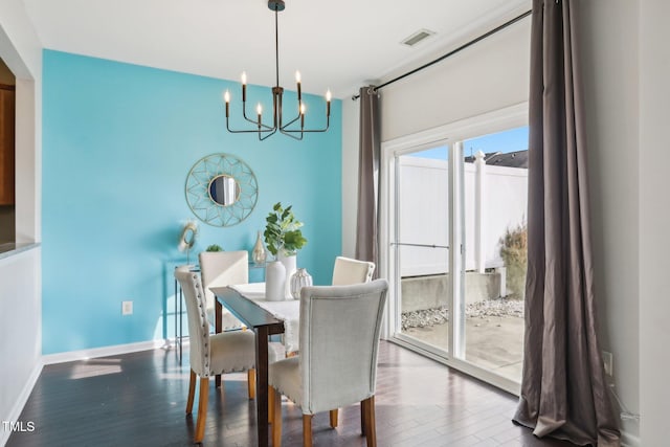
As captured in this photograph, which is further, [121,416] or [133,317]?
[133,317]

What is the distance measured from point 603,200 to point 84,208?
154 inches

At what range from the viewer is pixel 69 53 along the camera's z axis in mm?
3520

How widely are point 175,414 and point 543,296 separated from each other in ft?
7.82

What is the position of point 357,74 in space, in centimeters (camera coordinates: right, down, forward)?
(22, -148, 406)

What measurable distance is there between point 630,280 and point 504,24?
183 cm

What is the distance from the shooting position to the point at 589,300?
2184 millimetres

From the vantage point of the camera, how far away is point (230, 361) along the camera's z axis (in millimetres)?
2355

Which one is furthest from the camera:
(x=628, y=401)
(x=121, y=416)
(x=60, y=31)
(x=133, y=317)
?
(x=133, y=317)

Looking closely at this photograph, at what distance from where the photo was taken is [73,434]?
2309 mm

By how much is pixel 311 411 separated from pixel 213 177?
282cm

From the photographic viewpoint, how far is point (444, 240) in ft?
11.7

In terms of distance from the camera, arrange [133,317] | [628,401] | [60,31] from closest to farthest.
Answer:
1. [628,401]
2. [60,31]
3. [133,317]

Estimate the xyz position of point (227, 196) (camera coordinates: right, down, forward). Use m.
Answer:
(-1.10, -0.28, 4.18)

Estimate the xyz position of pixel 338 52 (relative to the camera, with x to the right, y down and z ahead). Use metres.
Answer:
(0.03, -1.48, 3.53)

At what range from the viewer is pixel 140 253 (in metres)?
3.81

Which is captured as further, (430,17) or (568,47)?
(430,17)

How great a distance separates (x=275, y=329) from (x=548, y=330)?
156 centimetres

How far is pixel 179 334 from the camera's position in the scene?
3957mm

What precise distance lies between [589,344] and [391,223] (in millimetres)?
2235

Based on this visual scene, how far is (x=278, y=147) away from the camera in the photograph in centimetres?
447

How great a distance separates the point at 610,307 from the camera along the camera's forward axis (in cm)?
224

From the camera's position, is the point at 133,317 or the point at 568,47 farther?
the point at 133,317
